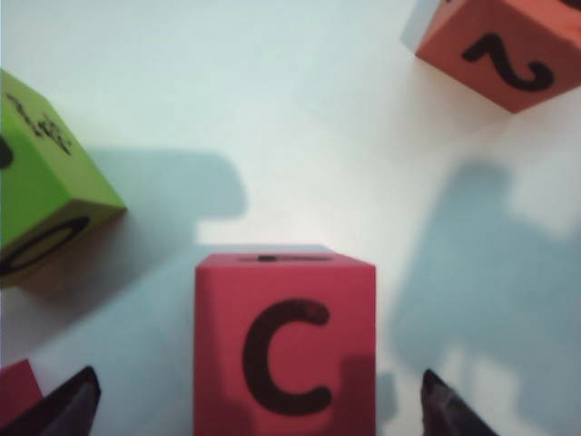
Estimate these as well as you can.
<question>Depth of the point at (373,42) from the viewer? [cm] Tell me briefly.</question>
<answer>16.9 cm from the camera.</answer>
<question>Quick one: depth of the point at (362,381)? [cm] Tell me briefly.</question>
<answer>Somewhere near 11.6 cm.</answer>
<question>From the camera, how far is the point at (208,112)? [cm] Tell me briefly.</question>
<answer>Around 16.1 cm.</answer>
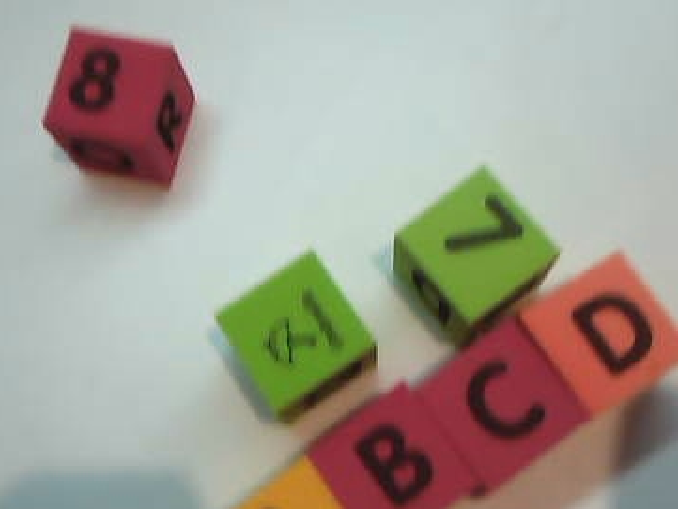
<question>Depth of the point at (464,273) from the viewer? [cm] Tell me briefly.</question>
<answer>36.0 cm from the camera.</answer>
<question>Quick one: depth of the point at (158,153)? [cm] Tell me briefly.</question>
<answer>Somewhere near 40.7 cm.</answer>
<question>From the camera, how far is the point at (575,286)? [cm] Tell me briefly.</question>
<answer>Around 35.6 cm.</answer>
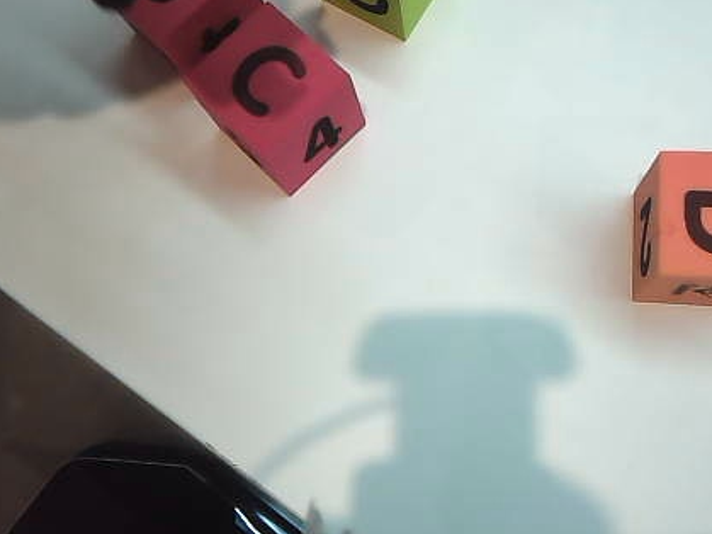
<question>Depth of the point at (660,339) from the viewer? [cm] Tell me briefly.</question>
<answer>32.4 cm from the camera.</answer>
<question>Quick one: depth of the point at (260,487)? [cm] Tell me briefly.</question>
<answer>Somewhere near 33.4 cm.</answer>
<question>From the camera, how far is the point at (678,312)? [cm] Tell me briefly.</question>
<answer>Around 32.5 cm.</answer>
